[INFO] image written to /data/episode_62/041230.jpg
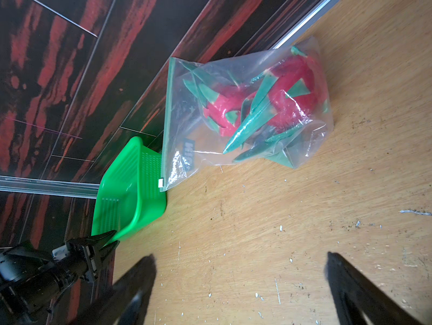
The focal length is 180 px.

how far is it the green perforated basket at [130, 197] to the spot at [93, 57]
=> I get 48 cm.
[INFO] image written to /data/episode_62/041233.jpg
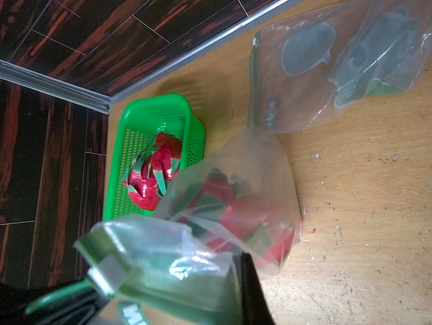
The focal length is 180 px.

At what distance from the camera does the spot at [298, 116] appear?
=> Around 34 cm.
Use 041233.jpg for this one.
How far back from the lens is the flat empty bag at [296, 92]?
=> 34 cm, roughly.
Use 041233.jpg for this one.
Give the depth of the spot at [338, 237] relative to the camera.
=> Roughly 28 cm.
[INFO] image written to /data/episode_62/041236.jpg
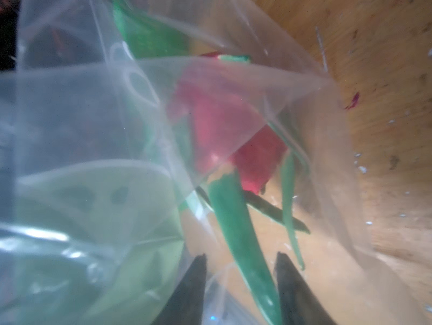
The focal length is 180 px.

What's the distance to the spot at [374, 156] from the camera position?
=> Its depth is about 10 cm.
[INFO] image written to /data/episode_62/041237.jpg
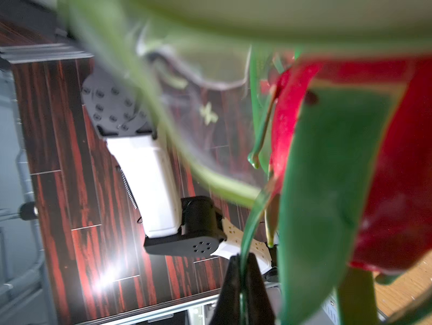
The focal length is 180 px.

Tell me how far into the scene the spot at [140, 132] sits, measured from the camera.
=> It's 21 cm away.
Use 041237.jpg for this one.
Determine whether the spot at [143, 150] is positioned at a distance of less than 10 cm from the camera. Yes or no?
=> no
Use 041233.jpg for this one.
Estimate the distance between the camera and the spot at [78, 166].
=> Its depth is about 76 cm.
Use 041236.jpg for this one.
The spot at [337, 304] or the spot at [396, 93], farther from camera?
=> My answer is the spot at [337, 304].
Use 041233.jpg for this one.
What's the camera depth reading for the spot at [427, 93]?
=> Depth: 23 cm.
